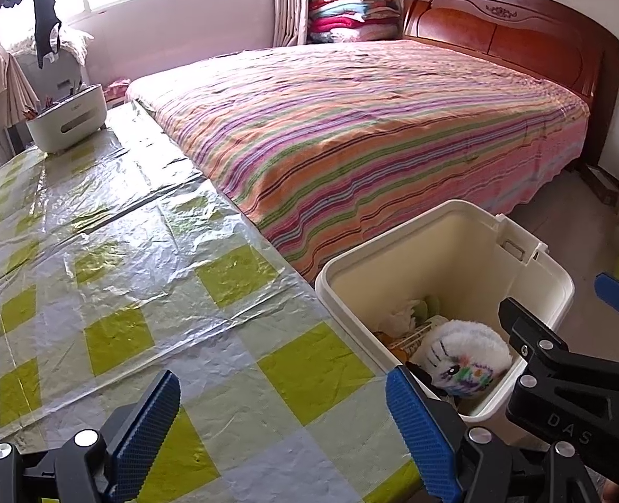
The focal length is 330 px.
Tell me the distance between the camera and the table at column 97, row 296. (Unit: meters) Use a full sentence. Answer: The camera is separated from the table at column 97, row 296 by 0.247m.
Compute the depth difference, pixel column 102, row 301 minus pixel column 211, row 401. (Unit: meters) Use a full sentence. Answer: Along the viewing axis, pixel column 102, row 301 lies beyond pixel column 211, row 401 by 0.064m.
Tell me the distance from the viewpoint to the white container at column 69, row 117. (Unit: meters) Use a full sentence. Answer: In camera coordinates, the white container at column 69, row 117 has a depth of 0.550m.
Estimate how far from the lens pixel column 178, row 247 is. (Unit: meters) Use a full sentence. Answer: As far as I can tell, pixel column 178, row 247 is 0.291m from the camera.
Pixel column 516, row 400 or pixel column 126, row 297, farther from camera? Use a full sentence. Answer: Of the two, pixel column 516, row 400 and pixel column 126, row 297, the farther is pixel column 126, row 297.
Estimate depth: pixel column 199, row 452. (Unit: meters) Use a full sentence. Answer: From where the picture was taken, pixel column 199, row 452 is about 0.153m away.
